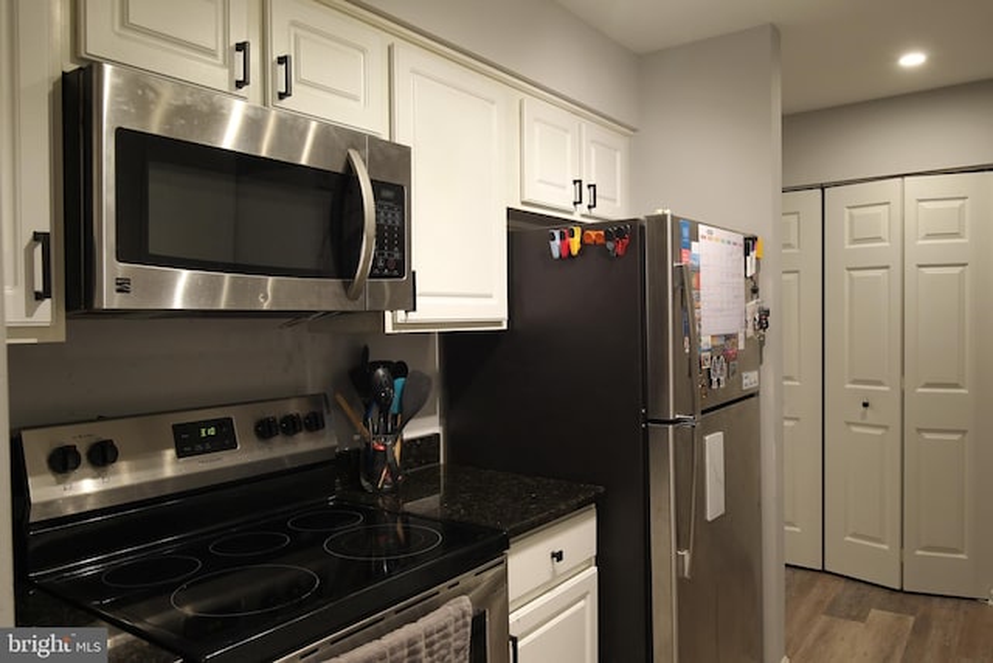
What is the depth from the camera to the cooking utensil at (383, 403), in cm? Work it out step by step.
Edges: (381, 364), (384, 432)
Actual size across the view ≈ 18.9 cm
Apparent size = sqrt((384 - 381)^2 + (432 - 364)^2) = 68 px
Focal length ≈ 720 px
Depth = focal length * actual size / apparent size = 720 * 18.9 / 68 = 200.1 cm
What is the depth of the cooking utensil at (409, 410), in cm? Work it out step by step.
Edges: (425, 372), (396, 460)
Actual size across the view ≈ 26.3 cm
Apparent size = sqrt((425 - 396)^2 + (460 - 372)^2) = 93 px
Depth = focal length * actual size / apparent size = 720 * 26.3 / 93 = 203.6 cm
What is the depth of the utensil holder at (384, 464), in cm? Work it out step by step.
Edges: (380, 436), (380, 491)
Actual size across the view ≈ 15.3 cm
Apparent size = 491 - 436 = 55 px
Depth = focal length * actual size / apparent size = 720 * 15.3 / 55 = 200.3 cm
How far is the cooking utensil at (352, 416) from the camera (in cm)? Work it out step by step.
Edges: (336, 392), (368, 439)
Actual size across the view ≈ 16.1 cm
Apparent size = sqrt((368 - 336)^2 + (439 - 392)^2) = 57 px
Depth = focal length * actual size / apparent size = 720 * 16.1 / 57 = 203.4 cm
